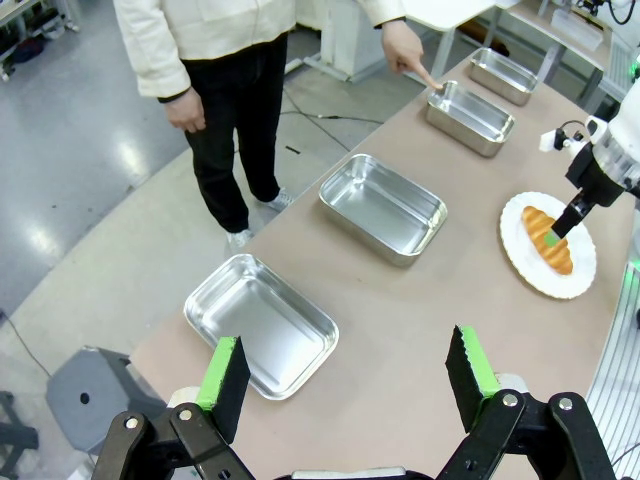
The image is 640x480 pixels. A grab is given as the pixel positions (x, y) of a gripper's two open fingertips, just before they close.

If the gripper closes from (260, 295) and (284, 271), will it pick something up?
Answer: Yes

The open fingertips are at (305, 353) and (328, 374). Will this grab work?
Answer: Yes

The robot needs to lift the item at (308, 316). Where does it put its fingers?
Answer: [[271, 305], [284, 271]]

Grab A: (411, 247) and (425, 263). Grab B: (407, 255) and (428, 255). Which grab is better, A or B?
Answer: A

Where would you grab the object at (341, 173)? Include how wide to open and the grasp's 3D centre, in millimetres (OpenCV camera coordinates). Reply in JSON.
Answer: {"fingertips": [[314, 223], [346, 208]], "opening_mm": 58, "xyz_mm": [17, -46, 559]}

